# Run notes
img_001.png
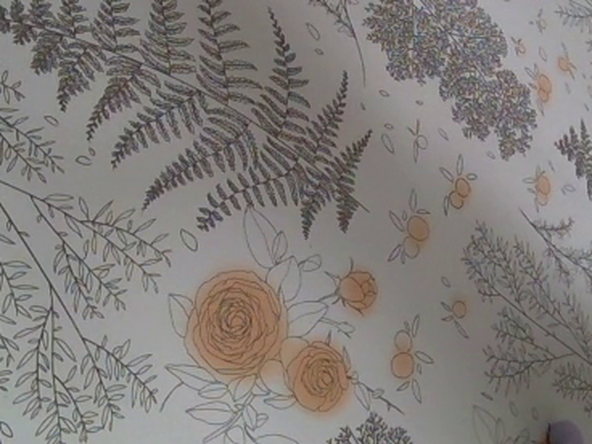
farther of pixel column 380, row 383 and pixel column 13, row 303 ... pixel column 380, row 383
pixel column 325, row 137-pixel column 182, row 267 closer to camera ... pixel column 182, row 267
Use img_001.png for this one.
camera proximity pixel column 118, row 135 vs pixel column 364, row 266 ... pixel column 118, row 135
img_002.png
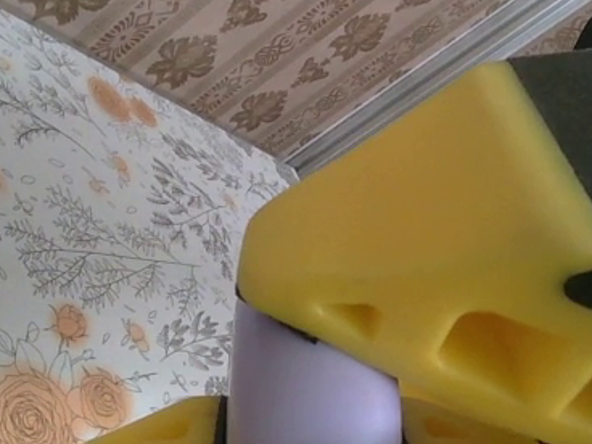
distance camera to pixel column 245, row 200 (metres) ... 0.575
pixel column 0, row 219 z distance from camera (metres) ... 0.293
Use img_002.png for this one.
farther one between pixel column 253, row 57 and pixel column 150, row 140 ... pixel column 253, row 57
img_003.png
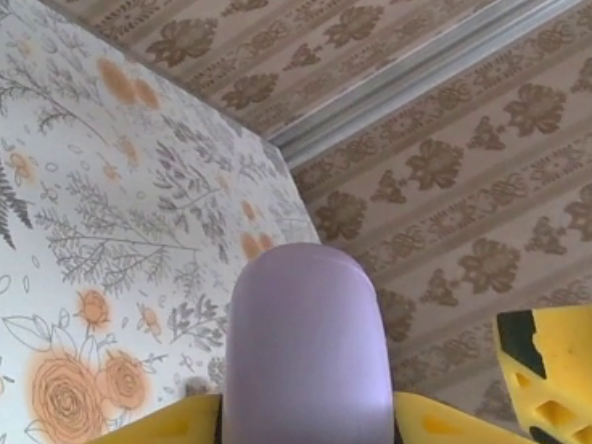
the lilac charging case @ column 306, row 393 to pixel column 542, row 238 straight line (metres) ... 0.712
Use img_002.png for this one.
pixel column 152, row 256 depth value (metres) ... 0.388
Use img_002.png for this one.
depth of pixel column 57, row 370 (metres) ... 0.272
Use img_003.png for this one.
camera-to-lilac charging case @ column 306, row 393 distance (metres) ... 0.069
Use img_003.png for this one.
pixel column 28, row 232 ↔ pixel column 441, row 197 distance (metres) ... 0.568
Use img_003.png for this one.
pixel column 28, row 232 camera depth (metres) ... 0.296
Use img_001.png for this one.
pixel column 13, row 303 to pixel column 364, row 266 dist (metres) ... 0.139
